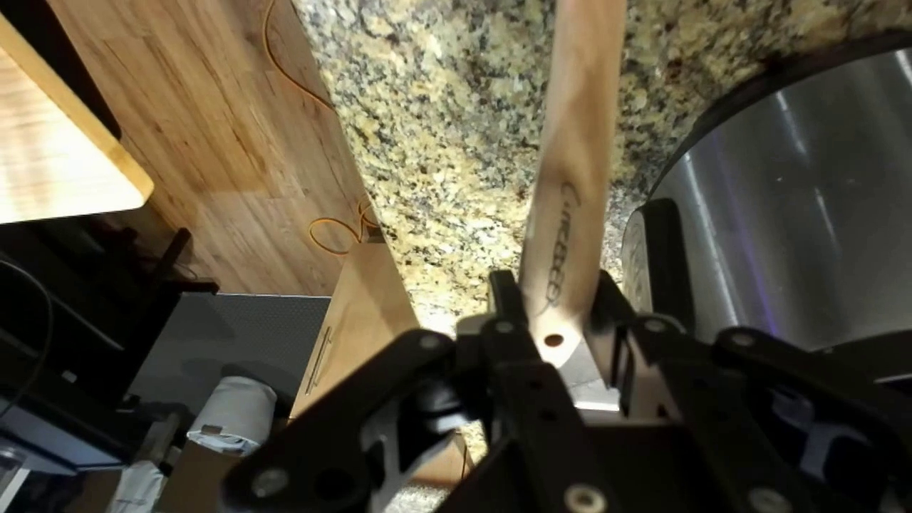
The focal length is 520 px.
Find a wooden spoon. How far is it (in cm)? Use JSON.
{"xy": [576, 142], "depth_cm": 14.2}
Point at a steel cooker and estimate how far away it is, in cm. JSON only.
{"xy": [790, 206], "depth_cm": 21.4}
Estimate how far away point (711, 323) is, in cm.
22.3
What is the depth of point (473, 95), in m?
0.327
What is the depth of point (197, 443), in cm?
336.4
